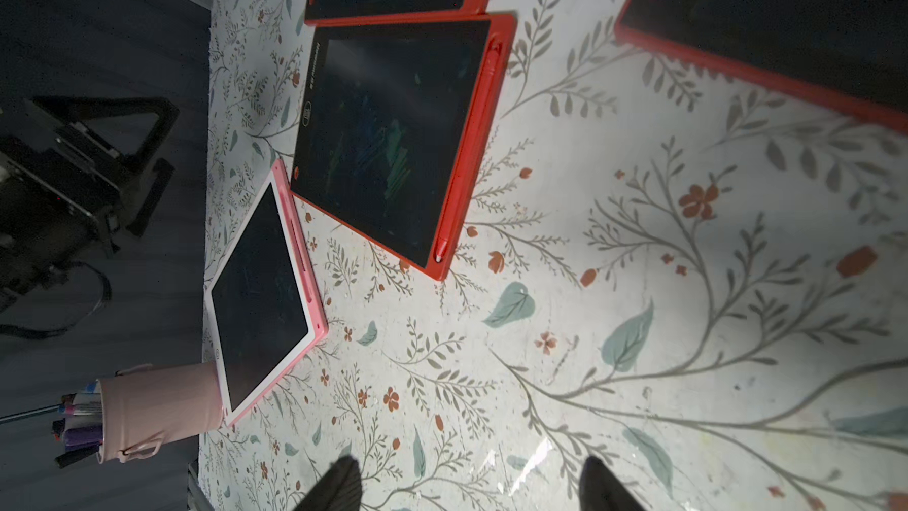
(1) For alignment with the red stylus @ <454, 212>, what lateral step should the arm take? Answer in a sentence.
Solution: The horizontal offset in the image from the tool tip to the red stylus @ <454, 212> is 12 mm to the left.
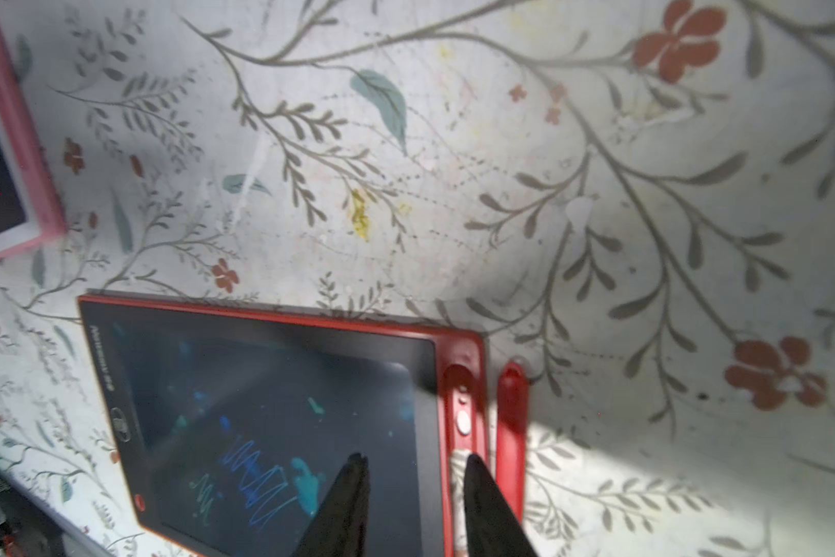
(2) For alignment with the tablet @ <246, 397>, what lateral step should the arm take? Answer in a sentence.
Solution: The horizontal offset in the image from the tool tip to the tablet @ <246, 397> is 76 mm to the left.
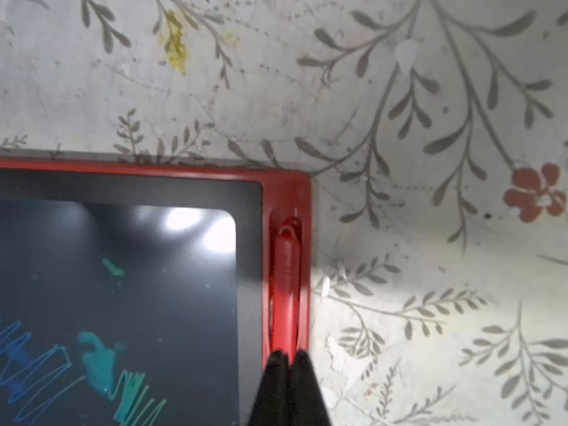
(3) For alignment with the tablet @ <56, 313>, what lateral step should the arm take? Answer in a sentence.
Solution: The horizontal offset in the image from the tool tip to the tablet @ <56, 313> is 86 mm to the left.
